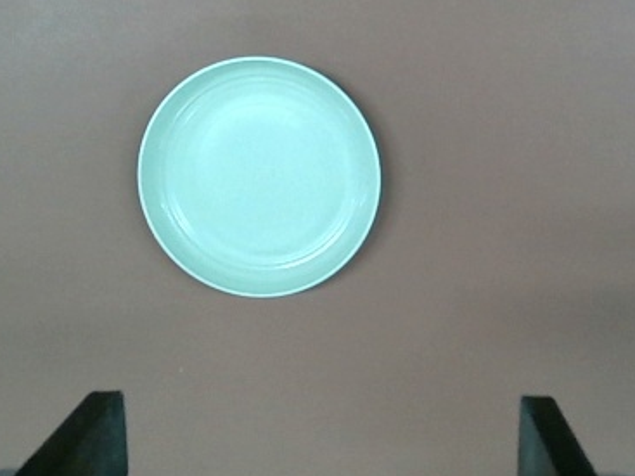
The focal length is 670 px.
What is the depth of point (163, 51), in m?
0.56
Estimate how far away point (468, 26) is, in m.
0.55
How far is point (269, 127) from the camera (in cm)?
56.1
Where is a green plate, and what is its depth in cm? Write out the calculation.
Pixel: (260, 177)
Opposite edges: (137, 177), (381, 177)
Apparent span = 381 - 137 = 244 px
True span ≈ 20.1 cm
Distance = focal length · true span / apparent span = 670 · 20.1 / 244 = 55.2 cm
